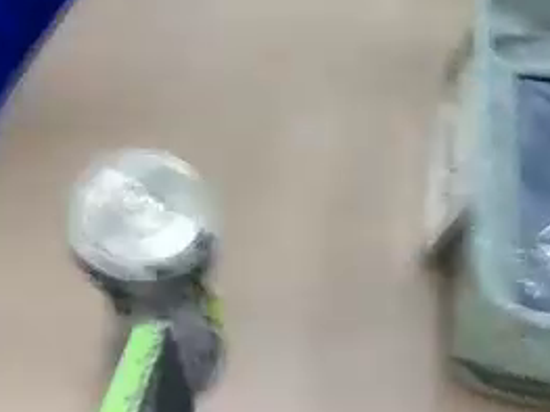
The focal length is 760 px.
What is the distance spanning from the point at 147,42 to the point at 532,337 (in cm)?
35.8

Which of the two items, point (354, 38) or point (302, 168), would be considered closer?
point (302, 168)

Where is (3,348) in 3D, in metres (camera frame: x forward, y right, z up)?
(0.392, -0.148, -0.079)

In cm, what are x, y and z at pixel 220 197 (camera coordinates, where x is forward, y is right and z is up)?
(45.7, -3.3, 0.5)

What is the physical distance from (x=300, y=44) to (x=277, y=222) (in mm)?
162

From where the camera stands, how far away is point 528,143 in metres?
0.47

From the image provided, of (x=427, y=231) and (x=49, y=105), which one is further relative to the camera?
(x=49, y=105)

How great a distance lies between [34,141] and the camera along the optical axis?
48.5 cm

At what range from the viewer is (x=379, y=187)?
0.46 m

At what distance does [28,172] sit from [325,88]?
8.15 inches

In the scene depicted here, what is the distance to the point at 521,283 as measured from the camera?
0.40 metres

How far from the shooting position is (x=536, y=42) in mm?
513

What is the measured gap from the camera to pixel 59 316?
0.41m

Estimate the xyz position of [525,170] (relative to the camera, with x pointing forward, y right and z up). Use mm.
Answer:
(460, 158, 21)

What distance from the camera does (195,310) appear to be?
342mm

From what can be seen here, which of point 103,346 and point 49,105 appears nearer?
point 103,346

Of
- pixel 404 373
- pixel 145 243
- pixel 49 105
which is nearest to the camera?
pixel 145 243

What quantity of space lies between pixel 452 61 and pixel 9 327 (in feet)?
1.16

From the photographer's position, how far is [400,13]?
1.874ft

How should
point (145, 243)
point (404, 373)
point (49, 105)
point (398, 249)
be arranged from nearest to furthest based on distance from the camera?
point (145, 243)
point (404, 373)
point (398, 249)
point (49, 105)

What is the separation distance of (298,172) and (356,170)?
1.44 inches

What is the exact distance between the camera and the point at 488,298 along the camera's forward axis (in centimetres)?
31.2

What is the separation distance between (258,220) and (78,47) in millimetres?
207
